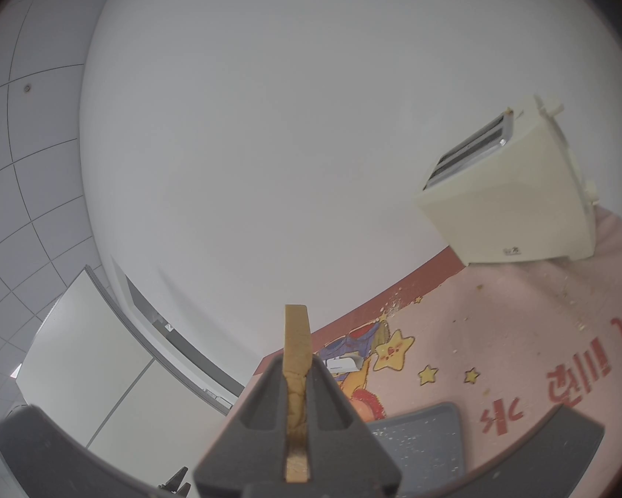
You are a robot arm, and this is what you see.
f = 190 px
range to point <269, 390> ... 6 centimeters.
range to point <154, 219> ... 72 centimeters.
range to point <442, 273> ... 33 centimeters.
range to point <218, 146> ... 45 centimeters.
